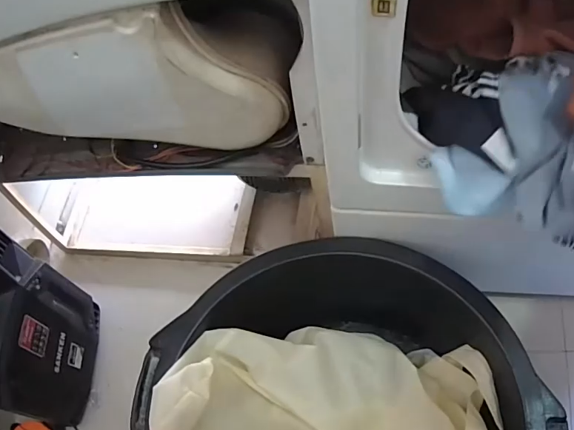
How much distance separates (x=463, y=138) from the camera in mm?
451

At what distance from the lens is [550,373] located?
0.70m

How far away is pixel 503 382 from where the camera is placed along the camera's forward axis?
1.785 feet

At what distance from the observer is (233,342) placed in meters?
0.64

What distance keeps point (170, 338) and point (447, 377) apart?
0.42 meters

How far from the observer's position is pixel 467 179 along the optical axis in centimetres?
46.5

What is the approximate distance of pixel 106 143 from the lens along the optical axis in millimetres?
653

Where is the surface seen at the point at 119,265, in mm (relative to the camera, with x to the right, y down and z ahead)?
(-388, 100, 985)

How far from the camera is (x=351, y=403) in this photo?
22.75 inches

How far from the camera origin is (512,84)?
1.377 feet

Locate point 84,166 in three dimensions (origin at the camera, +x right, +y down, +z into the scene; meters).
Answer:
(-0.329, -0.083, 0.675)

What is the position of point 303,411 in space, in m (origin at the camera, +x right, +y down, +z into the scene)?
(0.013, 0.262, 0.577)

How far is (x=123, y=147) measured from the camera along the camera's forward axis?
655mm
